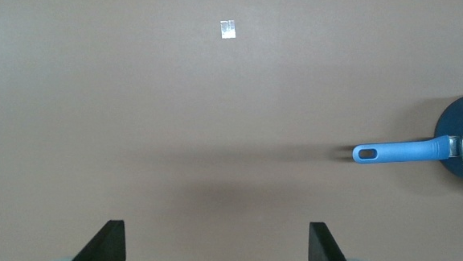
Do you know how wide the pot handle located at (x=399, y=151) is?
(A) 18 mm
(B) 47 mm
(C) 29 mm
C
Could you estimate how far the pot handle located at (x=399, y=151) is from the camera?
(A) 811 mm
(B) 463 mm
B
